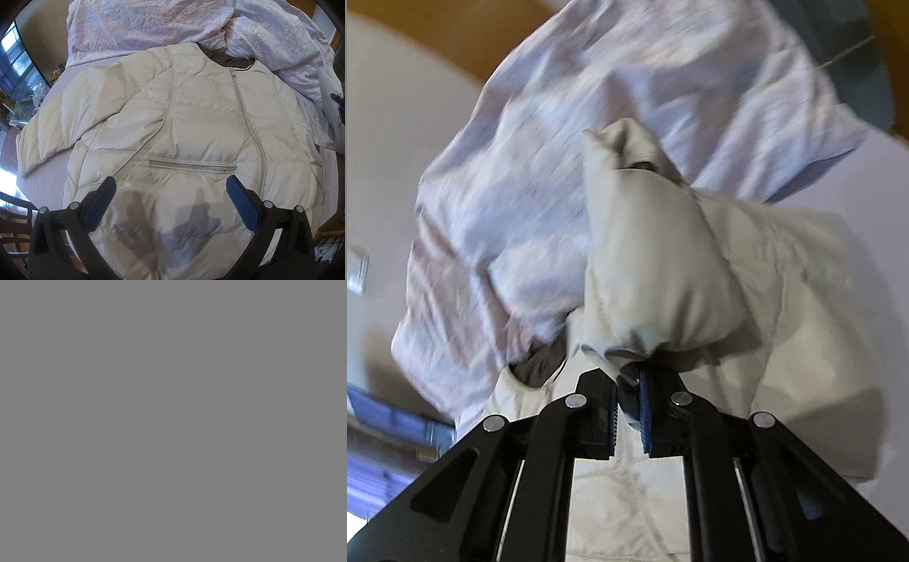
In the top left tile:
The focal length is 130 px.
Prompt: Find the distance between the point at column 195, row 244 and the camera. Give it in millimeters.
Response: approx. 123 mm

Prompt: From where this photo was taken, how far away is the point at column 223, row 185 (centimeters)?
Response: approx. 16.2 cm

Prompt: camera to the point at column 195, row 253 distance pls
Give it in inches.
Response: approx. 4.6 in

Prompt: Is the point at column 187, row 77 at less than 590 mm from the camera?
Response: yes

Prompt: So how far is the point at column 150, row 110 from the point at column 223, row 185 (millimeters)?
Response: approx. 155 mm

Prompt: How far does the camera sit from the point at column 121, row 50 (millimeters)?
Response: approx. 332 mm

